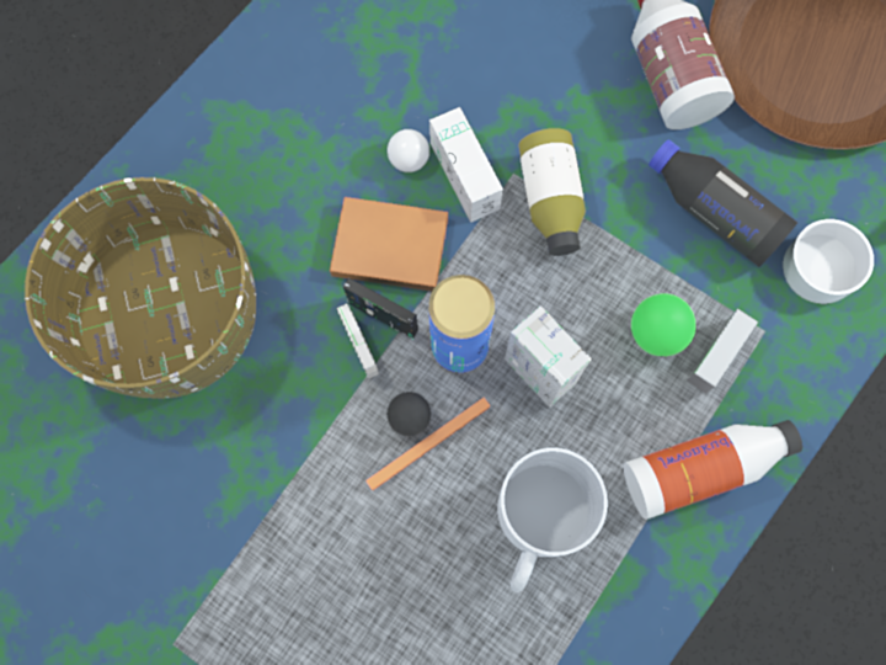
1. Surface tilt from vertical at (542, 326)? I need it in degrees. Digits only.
90
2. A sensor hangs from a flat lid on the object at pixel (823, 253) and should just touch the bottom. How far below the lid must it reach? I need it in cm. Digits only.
3
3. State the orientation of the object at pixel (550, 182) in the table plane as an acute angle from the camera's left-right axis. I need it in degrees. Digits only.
82
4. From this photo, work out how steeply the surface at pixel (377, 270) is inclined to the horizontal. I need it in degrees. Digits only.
1
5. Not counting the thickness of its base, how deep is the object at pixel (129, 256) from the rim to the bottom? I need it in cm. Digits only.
9
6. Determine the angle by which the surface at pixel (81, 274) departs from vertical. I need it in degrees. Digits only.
10
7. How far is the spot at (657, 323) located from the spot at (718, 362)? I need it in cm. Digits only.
7
